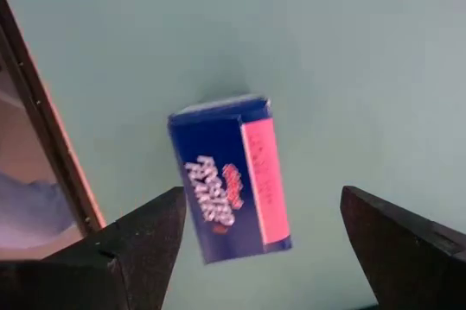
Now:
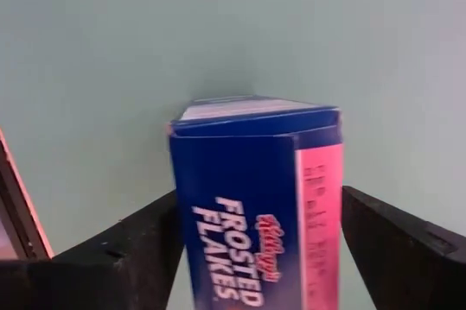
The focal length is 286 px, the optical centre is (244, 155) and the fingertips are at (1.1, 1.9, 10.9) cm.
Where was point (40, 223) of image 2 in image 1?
[94, 201]
